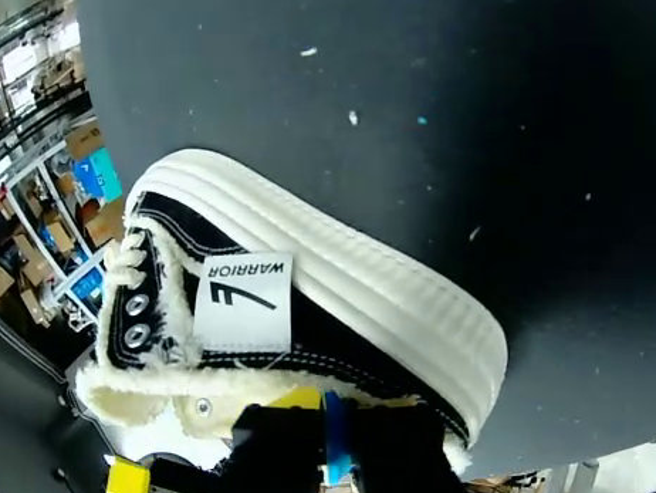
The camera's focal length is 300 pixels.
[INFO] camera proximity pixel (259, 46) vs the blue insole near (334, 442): the blue insole near (334, 442)
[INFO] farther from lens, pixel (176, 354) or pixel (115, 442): pixel (115, 442)
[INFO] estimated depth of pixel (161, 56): 5.2 in
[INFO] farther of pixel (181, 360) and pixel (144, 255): pixel (144, 255)
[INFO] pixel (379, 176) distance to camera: 3.6 in
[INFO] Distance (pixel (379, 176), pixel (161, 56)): 6.1 in
